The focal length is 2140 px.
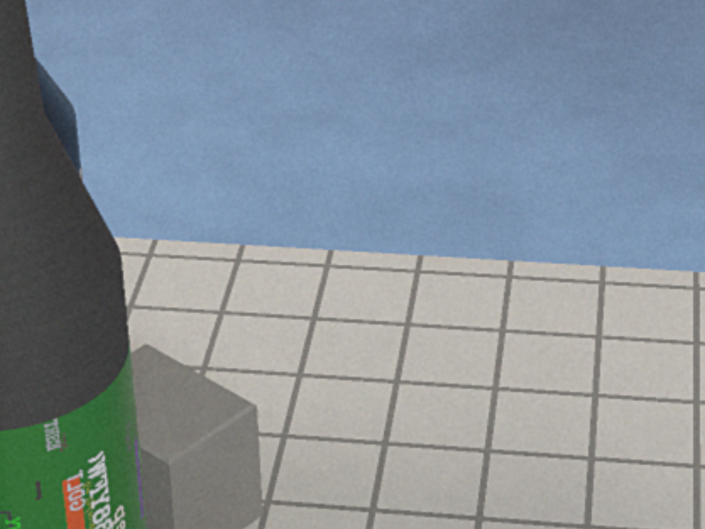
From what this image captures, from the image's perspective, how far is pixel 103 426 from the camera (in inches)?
19.38

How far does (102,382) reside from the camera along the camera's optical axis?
1.595 ft

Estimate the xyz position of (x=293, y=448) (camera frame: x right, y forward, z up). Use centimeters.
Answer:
(-1.8, 65.2, -5.6)

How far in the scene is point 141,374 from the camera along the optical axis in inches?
24.18

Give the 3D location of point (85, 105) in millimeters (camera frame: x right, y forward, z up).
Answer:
(-104, 828, 62)

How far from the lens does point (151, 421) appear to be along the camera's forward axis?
59.6cm

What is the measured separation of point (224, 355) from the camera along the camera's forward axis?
0.69m

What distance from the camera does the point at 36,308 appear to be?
18.30 inches

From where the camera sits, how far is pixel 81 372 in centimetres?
47.9

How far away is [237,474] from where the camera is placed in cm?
60.8

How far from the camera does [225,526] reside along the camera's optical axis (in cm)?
61.3

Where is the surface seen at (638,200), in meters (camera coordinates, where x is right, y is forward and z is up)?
(0.101, 0.765, 0.023)
